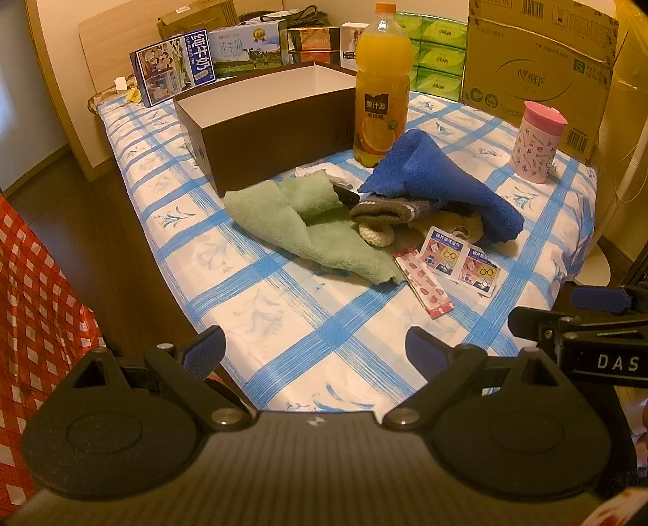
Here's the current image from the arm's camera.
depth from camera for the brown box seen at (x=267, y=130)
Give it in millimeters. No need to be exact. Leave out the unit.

414

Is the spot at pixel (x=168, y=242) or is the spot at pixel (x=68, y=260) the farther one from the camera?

spot at pixel (x=68, y=260)

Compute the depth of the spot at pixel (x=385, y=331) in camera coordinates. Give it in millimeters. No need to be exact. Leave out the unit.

288

